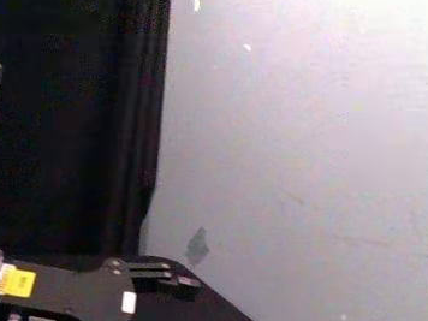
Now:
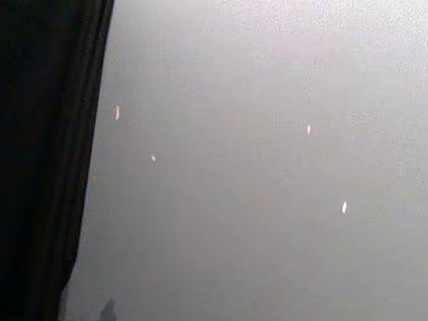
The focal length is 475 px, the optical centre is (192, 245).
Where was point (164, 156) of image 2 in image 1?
[263, 42]
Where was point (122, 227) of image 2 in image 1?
[210, 141]
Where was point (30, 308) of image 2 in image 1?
[108, 244]
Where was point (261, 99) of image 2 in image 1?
out of view
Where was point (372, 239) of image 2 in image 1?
out of view
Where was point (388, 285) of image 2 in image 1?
out of view
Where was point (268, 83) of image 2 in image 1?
out of view
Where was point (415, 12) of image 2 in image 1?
out of view
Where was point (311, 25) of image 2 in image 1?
out of view
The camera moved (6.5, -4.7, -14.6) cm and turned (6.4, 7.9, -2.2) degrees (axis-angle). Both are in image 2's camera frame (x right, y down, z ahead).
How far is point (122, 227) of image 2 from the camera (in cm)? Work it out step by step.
Match in image 1: (210, 141)
Lens distortion: small
Corrected for the turn = (210, 141) rotated by (-6.4, -7.9, 2.2) degrees = (147, 195)
Shift in y = 195 - 227 = -32 px
Pixels from centre = 195 - 245 = -50 px
Depth = (focal length * move down - pixels from centre * move ahead) / shift = (475 * (-4.7) - (-50) * (-14.6)) / (-32) = (-2232.5 - 730) / (-32) = -2962.5 / (-32) = 92.6 cm
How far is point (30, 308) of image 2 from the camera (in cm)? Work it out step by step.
Match in image 1: (108, 244)
Lens distortion: small
Corrected for the turn = (108, 244) rotated by (-6.4, -7.9, 2.2) degrees = (37, 294)
Shift in y = 294 - 308 = -14 px
Pixels from centre = 294 - 245 = 49 px
Depth = (focal length * move down - pixels from centre * move ahead) / shift = (475 * (-4.7) - 49 * (-14.6)) / (-14) = (-2232.5 - (-715.4)) / (-14) = -1517.1 / (-14) = 108.4 cm
